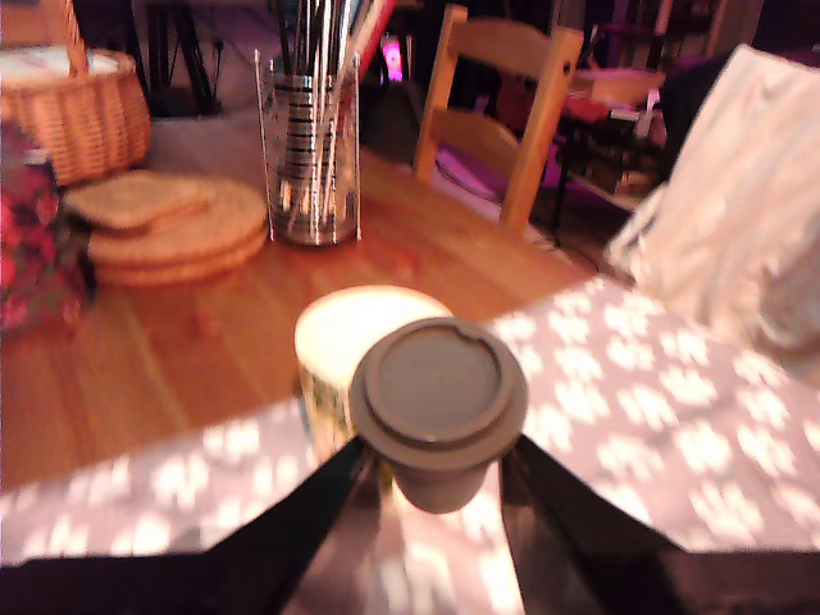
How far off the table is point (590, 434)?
Measured up from the table, point (590, 434) is at 0.000 meters.

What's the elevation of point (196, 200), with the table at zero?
Relative to the table, the height of point (196, 200) is 0.045 meters.

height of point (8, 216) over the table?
Relative to the table, the height of point (8, 216) is 0.087 meters.

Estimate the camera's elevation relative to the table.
The camera is 0.240 meters above the table.

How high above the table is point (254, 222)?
Point (254, 222) is 0.030 meters above the table.

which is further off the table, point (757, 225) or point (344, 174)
Of point (757, 225) and point (344, 174), point (344, 174) is higher.

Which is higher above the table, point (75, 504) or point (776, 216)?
Of point (75, 504) and point (776, 216), point (776, 216) is higher.

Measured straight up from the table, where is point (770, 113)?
Measured up from the table, point (770, 113) is at 0.132 meters.

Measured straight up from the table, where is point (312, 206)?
Point (312, 206) is 0.045 meters above the table.

